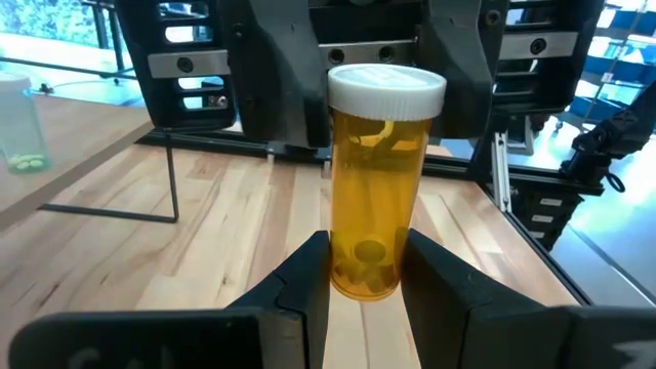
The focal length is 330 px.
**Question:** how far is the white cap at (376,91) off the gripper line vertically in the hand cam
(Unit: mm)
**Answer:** 51 mm up

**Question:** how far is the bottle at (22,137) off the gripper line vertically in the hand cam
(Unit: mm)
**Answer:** 12 mm up

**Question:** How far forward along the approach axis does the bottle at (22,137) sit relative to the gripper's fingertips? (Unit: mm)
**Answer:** 118 mm

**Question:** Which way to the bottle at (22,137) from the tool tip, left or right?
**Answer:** left

